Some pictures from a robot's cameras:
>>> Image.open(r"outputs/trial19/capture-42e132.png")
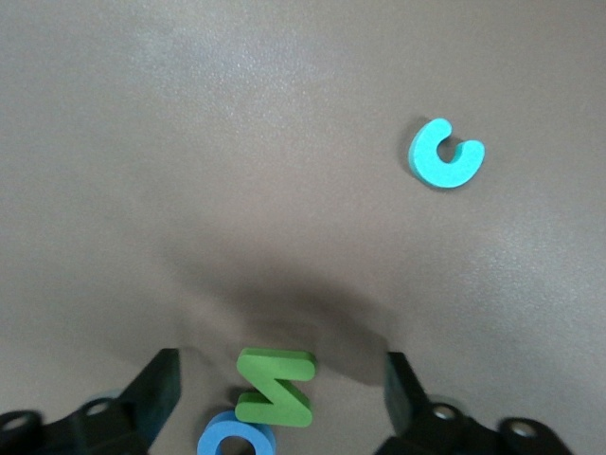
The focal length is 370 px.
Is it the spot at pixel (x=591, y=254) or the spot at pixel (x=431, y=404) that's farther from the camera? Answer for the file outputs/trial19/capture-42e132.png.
spot at pixel (x=591, y=254)
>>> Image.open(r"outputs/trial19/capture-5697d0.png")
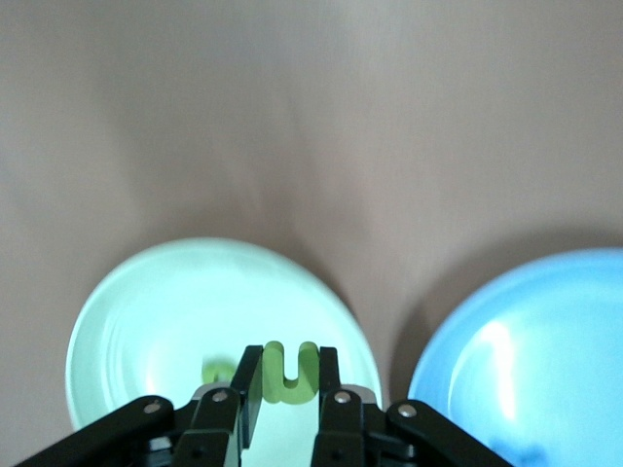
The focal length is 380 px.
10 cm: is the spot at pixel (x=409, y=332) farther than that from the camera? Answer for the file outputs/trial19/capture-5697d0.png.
Yes
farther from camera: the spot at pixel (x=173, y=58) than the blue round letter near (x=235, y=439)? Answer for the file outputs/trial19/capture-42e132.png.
No
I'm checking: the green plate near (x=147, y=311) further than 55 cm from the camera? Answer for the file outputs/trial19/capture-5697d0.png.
No
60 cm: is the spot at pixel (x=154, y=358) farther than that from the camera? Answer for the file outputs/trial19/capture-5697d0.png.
No
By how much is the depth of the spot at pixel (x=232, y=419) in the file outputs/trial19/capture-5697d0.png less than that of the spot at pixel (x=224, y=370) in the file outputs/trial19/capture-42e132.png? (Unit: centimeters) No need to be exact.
5
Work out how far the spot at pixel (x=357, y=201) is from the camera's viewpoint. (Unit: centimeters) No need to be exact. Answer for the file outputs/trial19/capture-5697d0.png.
22
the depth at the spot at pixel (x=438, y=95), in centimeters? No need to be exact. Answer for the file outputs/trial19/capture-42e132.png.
14
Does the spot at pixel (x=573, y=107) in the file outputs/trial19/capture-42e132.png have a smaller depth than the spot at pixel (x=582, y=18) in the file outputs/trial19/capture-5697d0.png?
Yes
